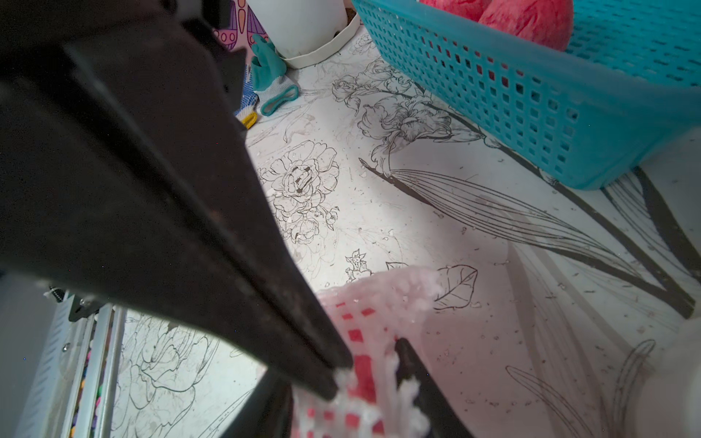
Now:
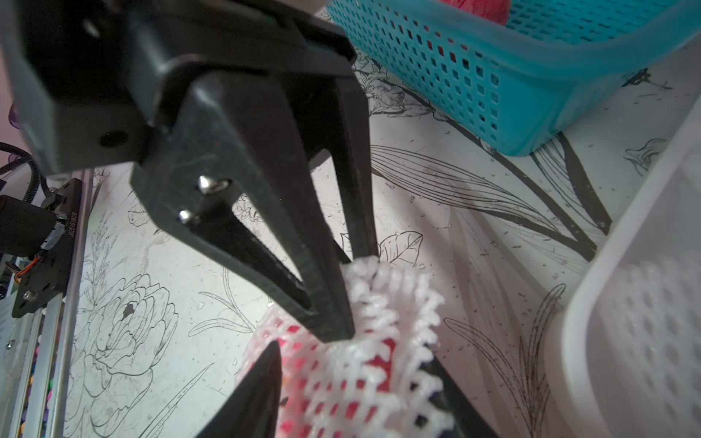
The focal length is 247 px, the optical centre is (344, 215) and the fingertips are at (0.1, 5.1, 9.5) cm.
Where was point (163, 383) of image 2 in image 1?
[205, 403]
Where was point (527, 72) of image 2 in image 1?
[615, 111]
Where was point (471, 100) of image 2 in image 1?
[536, 132]
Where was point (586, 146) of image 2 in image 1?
[669, 182]
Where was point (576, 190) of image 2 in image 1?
[660, 231]
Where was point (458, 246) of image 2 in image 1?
[518, 285]
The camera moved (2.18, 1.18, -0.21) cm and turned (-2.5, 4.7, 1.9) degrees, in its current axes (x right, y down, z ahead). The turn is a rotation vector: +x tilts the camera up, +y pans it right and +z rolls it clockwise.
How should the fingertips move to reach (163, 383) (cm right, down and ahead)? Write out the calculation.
In image 1: (205, 403)
Lens distortion: small
Corrected for the turn = (205, 403) rotated by (2.5, -4.7, -1.9) degrees = (189, 400)
Parallax in x = 189 - 163 = 26 px
Pixels from centre = 189 - 344 = -155 px
Depth = (focal length * move right - pixels from centre * move ahead) / parallax = (247 * 2.18 - (-155) * (-0.21)) / 26 = (538.46 - 32.55) / 26 = 505.91 / 26 = 19.5 cm
Right of the camera ~ -14.3 cm
Down from the camera ~ 12.4 cm
Offset = (right, down, depth) - fingertips = (-14.3, 12.4, 19.5) - (0.1, 5.1, 9.5) = (-14.4, 7.3, 10.0) cm
Would closing now pinch that exact spot? no
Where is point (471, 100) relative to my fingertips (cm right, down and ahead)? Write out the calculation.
In image 1: (536, 132)
Lens distortion: small
Corrected for the turn = (536, 132) rotated by (2.5, -4.7, -1.9) degrees = (505, 119)
Parallax in x = 505 - 471 = 34 px
Pixels from centre = 505 - 344 = 161 px
Depth = (focal length * move right - pixels from centre * move ahead) / parallax = (247 * 2.18 - 161 * (-0.21)) / 34 = (538.46 - (-33.81)) / 34 = 572.27 / 34 = 16.8 cm
Right of the camera ~ 8.7 cm
Down from the camera ~ -7.2 cm
Offset = (right, down, depth) - fingertips = (8.7, -7.2, 16.8) - (0.1, 5.1, 9.5) = (8.6, -12.3, 7.3) cm
Would closing now pinch that exact spot? no
